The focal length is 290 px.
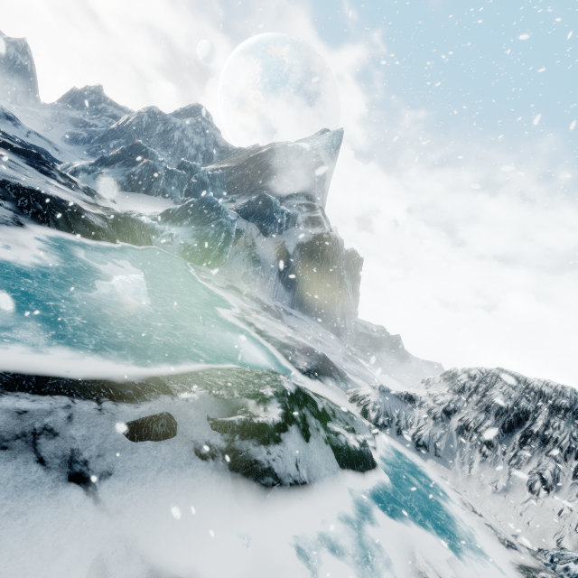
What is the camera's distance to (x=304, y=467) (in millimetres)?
5570

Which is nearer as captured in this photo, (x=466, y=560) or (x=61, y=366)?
(x=61, y=366)

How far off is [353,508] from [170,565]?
4.02 m

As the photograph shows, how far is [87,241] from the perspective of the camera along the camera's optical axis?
1243 centimetres

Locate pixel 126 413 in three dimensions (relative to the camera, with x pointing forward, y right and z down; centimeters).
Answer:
(427, -239, 183)

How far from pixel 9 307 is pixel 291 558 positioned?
6.80 meters

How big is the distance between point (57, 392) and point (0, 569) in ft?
6.47

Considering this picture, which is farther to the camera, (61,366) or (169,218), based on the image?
(169,218)

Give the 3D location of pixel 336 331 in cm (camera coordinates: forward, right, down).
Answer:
(3216, 528, 477)

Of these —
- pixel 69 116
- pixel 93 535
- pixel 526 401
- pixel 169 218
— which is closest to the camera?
pixel 93 535

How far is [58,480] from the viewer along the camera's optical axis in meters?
3.05

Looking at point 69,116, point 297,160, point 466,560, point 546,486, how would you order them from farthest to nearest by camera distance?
point 69,116
point 297,160
point 546,486
point 466,560

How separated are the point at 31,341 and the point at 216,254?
70.2 ft

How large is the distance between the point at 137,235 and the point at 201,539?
18.2 meters

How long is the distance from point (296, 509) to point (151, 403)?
3.00 meters

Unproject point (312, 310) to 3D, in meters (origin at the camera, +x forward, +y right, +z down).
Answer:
(31.78, 2.63, 2.33)

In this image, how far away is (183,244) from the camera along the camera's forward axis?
23.4 meters

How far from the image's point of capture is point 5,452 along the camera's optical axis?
2.93 meters

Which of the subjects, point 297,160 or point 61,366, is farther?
point 297,160

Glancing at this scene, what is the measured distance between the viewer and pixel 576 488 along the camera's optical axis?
9820 mm

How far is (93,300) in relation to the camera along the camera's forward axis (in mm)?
8195

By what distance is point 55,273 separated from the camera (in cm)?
819

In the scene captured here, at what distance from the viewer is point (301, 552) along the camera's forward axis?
13.6ft
